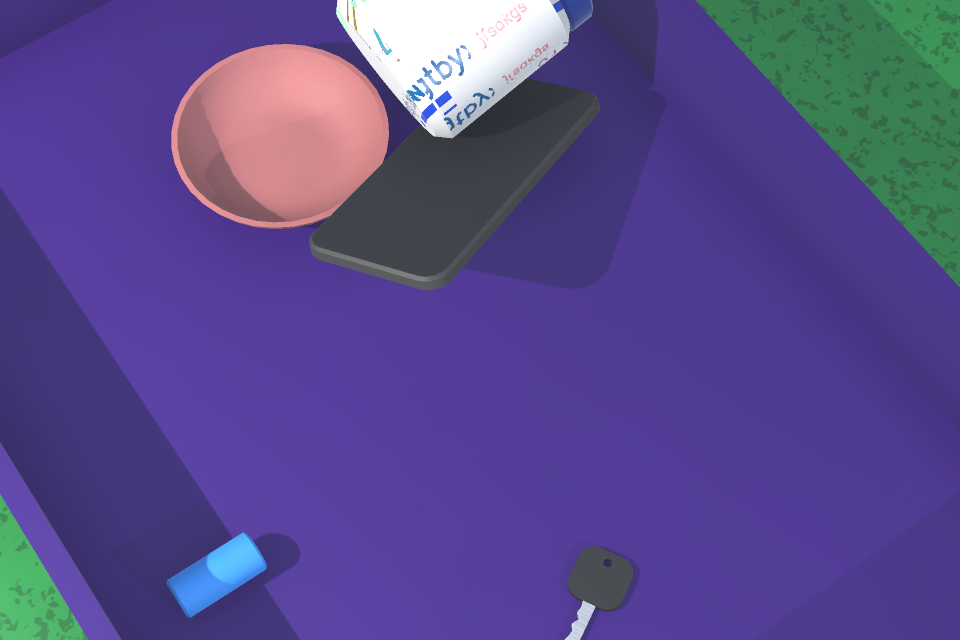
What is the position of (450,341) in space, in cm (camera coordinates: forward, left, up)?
(81.6, 1.4, -1.0)

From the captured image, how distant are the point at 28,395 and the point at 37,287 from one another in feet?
0.19

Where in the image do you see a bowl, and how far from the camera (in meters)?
(279, 135), 0.863 meters

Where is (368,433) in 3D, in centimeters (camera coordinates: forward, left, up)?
(79.4, 5.3, -5.4)

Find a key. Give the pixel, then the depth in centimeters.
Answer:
(597,585), 75.9 centimeters

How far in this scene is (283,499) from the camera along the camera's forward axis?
0.78 m

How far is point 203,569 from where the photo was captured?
74.3cm

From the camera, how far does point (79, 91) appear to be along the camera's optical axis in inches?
34.57

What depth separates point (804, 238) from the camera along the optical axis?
0.83m

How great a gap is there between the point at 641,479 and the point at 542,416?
0.06 metres

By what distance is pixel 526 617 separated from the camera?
75.5 centimetres

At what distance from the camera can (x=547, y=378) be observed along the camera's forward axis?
80.8 centimetres

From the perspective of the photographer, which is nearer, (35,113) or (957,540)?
(957,540)

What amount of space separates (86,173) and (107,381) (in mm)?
119

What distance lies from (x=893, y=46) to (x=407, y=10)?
289 millimetres

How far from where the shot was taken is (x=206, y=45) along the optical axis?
2.928 ft

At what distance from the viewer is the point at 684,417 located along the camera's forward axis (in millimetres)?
801

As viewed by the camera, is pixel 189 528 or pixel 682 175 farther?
pixel 682 175
